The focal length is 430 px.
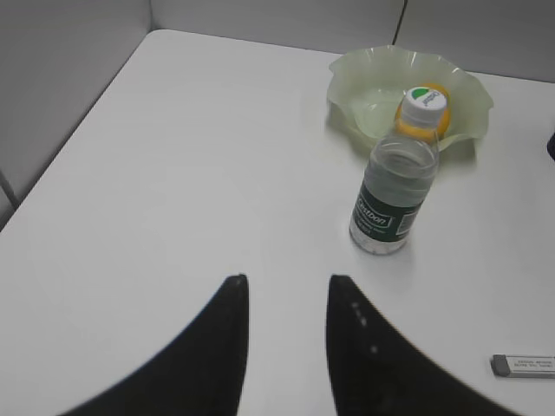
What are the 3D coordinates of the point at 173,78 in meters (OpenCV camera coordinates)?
(-0.155, -0.168, 0.634)

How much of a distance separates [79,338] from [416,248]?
326 millimetres

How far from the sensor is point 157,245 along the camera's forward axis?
1.392ft

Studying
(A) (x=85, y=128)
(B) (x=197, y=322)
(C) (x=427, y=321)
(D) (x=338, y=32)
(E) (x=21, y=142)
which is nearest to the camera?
(B) (x=197, y=322)

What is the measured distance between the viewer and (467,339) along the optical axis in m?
0.378

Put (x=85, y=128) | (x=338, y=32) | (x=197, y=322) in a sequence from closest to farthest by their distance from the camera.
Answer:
1. (x=197, y=322)
2. (x=85, y=128)
3. (x=338, y=32)

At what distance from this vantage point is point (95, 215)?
44.6 centimetres

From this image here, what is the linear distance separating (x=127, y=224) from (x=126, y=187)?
0.055 metres

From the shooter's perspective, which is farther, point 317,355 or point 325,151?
point 325,151

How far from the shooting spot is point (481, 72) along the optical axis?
708mm

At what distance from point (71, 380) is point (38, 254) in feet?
0.440

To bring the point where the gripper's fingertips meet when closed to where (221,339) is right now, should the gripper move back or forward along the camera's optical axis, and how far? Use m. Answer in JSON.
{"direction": "back", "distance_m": 0.036}

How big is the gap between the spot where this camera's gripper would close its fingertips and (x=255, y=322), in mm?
267

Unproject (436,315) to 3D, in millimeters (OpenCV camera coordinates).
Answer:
(145, 112, 392)

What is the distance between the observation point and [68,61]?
1.663ft

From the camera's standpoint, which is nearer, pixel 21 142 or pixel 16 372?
pixel 16 372

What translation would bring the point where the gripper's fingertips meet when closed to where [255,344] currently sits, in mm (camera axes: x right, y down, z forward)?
(-21, 93, 241)

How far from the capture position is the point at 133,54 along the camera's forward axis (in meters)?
0.673

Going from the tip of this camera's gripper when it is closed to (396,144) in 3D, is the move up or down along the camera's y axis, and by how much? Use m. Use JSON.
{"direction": "up", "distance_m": 0.074}

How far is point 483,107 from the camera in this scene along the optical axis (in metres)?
0.551

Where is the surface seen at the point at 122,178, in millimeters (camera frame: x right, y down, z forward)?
(-176, -16, 486)

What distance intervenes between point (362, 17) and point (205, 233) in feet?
1.460

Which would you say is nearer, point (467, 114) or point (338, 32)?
point (467, 114)

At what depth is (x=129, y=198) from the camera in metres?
0.465

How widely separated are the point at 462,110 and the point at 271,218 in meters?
0.310

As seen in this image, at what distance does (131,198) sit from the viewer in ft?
1.523

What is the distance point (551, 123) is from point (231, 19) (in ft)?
1.683
